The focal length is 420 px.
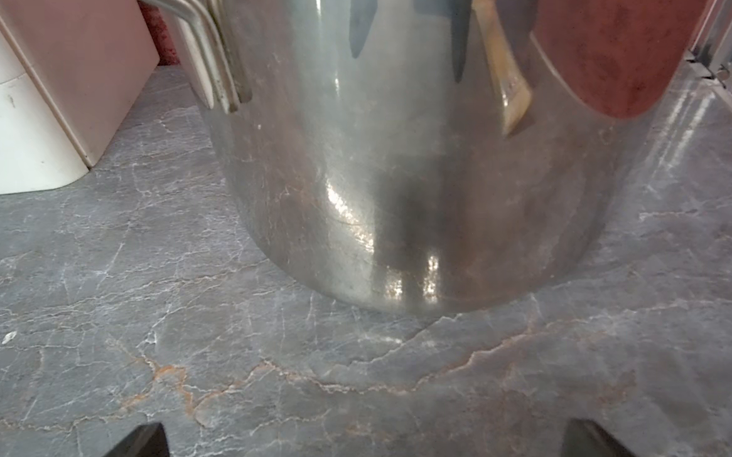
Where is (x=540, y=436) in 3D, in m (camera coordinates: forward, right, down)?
(0.179, 0.072, 0.079)

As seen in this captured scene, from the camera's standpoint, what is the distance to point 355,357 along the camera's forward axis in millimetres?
206

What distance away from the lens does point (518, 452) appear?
17.6 cm

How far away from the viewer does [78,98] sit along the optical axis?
298 millimetres

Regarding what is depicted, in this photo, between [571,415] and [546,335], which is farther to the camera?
[546,335]

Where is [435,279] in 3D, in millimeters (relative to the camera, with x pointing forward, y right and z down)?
(194, 32, 21)

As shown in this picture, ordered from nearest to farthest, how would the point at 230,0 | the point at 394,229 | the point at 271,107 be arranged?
the point at 230,0, the point at 271,107, the point at 394,229

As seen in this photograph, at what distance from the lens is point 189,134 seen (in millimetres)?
335

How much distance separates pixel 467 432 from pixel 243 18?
169mm

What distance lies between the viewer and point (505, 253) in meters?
0.187

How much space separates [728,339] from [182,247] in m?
0.289

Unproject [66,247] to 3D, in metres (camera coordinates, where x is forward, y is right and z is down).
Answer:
(0.263, -0.189, 0.011)

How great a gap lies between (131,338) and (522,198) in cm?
20.1

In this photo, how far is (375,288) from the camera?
0.203 m

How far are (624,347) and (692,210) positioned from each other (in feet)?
0.356

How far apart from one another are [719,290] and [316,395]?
20.6 cm

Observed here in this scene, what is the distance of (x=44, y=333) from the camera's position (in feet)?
0.736

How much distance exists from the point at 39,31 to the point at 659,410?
1.288 feet

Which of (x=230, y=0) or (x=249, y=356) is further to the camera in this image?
(x=249, y=356)

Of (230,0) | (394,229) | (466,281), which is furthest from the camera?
(466,281)

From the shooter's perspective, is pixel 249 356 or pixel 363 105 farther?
pixel 249 356

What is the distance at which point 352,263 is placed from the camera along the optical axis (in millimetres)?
194

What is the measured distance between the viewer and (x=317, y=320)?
0.220 m
